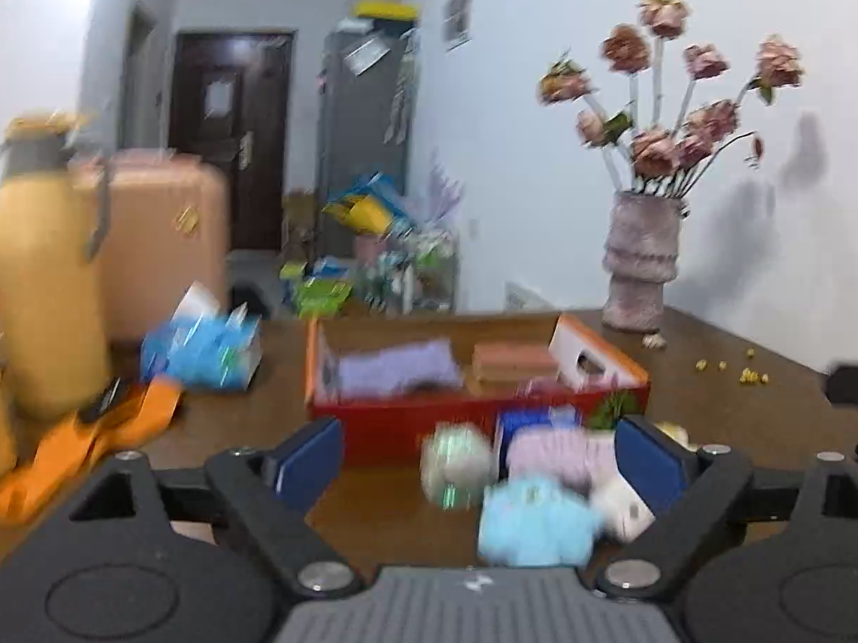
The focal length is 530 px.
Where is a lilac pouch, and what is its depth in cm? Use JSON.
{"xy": [393, 370], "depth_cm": 57.7}
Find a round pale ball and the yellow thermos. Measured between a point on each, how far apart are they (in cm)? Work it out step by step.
Round pale ball: at (456, 465), depth ≈ 38.7 cm
Yellow thermos: at (45, 276), depth ≈ 39.2 cm
Difference in the image plane ≈ 44.4 cm
Depth difference = 39.2 - 38.7 = 0.5 cm
Straight-line distance = sqrt(difference in the image plane^2 + depth difference^2) = sqrt(44.4^2 + 0.5^2) = 44.4 cm
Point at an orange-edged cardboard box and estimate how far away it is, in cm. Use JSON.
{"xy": [390, 432], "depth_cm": 42.8}
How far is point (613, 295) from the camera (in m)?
0.908
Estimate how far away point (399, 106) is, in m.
3.111
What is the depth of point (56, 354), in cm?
41.0
